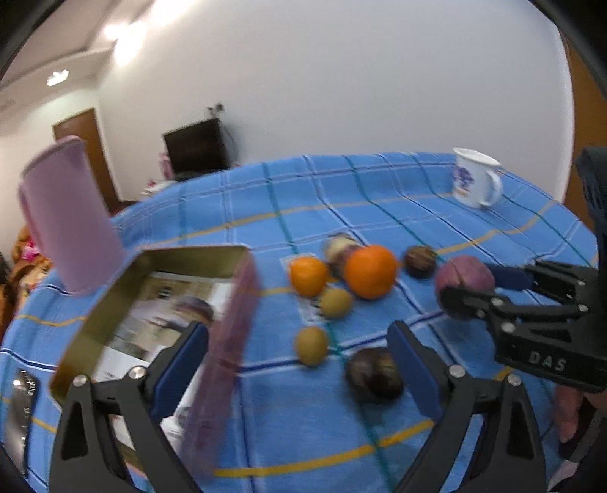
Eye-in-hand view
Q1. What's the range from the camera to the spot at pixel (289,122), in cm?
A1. roughly 134.4 cm

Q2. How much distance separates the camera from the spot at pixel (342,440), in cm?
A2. roughly 10.7 cm

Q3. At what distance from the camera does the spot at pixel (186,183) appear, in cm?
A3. roughly 38.0 cm

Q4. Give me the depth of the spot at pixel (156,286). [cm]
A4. roughly 23.6 cm

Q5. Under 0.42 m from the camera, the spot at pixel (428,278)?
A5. yes

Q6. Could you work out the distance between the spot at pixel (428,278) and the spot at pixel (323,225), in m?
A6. roughly 0.156 m

